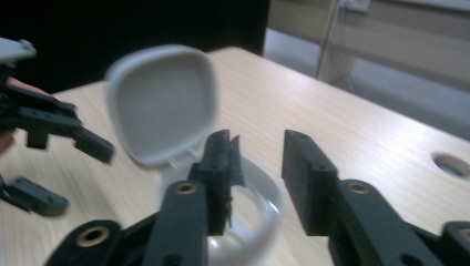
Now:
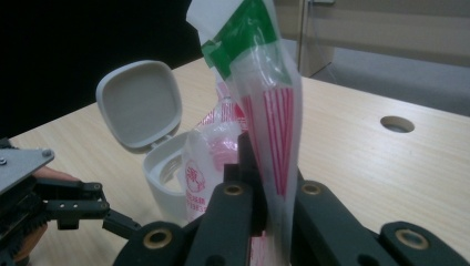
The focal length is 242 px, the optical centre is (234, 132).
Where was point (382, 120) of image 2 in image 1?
[436, 157]
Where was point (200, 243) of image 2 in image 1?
on the gripper
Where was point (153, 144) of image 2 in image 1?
[171, 160]
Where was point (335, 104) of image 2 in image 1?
[378, 128]
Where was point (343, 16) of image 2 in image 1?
[374, 27]
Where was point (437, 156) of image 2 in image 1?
out of view
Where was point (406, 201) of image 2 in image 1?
out of view
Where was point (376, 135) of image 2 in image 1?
[430, 176]
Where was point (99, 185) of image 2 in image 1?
moved
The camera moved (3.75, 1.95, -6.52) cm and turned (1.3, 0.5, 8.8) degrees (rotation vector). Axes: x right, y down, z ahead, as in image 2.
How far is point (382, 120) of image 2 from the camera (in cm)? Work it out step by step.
Same point in image 1: (436, 157)
Lens distortion: small
Without the rotation = (436, 157) rotated by (-1.3, -0.5, -8.8) degrees = (435, 131)
Shift in x = 435 − 382 = 53 px
Pixels from centre = 435 − 234 = 201 px
Depth = (focal length × move right − pixels from centre × move ahead) / shift = (242 × 3.75 − 201 × (-6.52)) / 53 = (907.5 − (-1310.52)) / 53 = 2218.02 / 53 = 41.8 cm
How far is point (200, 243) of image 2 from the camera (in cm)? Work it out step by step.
Same point in image 1: it moves with the camera, so can't triangulate
Estimated depth ≈ 5.2 cm
